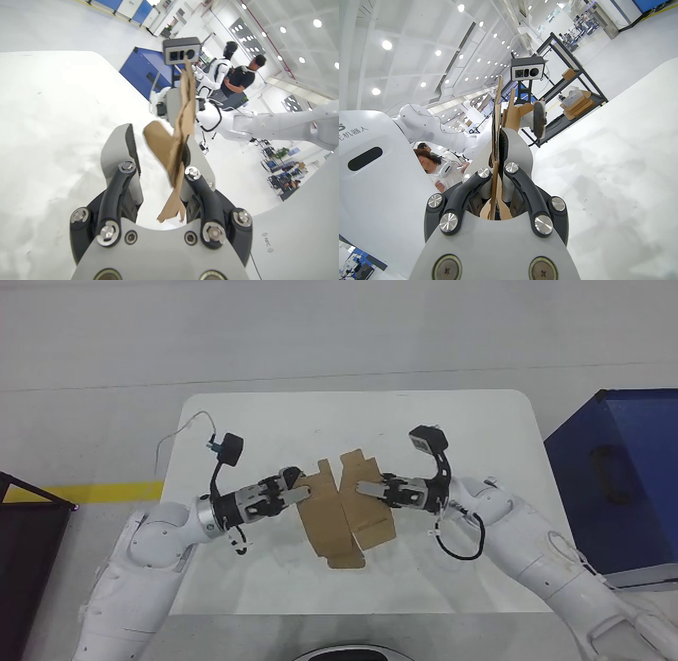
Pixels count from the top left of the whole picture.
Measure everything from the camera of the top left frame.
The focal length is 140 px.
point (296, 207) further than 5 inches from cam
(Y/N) Y
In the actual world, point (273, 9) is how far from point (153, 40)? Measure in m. 4.526 metres
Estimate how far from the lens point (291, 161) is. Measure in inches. 223.9 inches
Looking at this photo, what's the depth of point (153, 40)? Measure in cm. 542.7 centimetres
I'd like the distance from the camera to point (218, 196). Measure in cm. 8.5 centimetres
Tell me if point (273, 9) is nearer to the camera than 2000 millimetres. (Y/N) N
